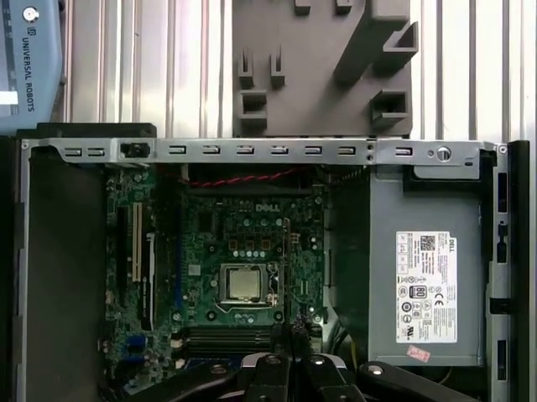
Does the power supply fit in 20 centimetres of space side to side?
yes
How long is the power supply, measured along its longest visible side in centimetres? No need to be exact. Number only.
12
